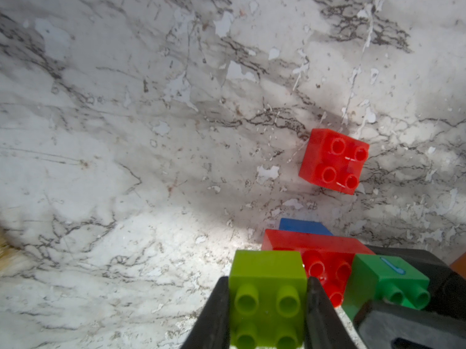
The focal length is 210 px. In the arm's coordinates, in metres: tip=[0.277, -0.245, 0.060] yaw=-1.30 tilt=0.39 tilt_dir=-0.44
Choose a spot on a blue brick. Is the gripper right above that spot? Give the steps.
Blue brick: at (288, 224)
Spot straight below the gripper: (263, 285)
Error right in the image ≈ 0.027 m
Error up in the image ≈ 0.008 m
Image right, in the arm's axes = (cos(yaw), sin(yaw)) = (cos(-1.30), sin(-1.30)) = (0.267, -0.964)
Image up, in the arm's axes = (-sin(yaw), cos(yaw)) = (0.964, 0.267)
Move = error right × image right + error up × image up = 0.027 × (0.267, -0.964) + 0.008 × (0.964, 0.267) = (0.015, -0.024) m
Goal = tip + move = (0.277, -0.245) + (0.015, -0.024) = (0.292, -0.269) m
Length of the move = √(0.015² + (-0.024)²) = 0.028 m
Lined up (within 0.02 m)? 0.028 ≥ 0.02, so no
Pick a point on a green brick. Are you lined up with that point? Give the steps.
Green brick: at (382, 279)
Spot straight below the gripper: (263, 285)
Error right in the image ≈ 0.053 m
Error up in the image ≈ 0.002 m
Image right, in the arm's axes = (cos(yaw), sin(yaw)) = (cos(-1.30), sin(-1.30)) = (0.267, -0.964)
Image up, in the arm's axes = (-sin(yaw), cos(yaw)) = (0.964, 0.267)
Move = error right × image right + error up × image up = 0.053 × (0.267, -0.964) + 0.002 × (0.964, 0.267) = (0.016, -0.051) m
Goal = tip + move = (0.277, -0.245) + (0.016, -0.051) = (0.293, -0.296) m
Length of the move = √(0.016² + (-0.051)²) = 0.053 m
Lined up (within 0.02 m)? 0.053 ≥ 0.02, so no
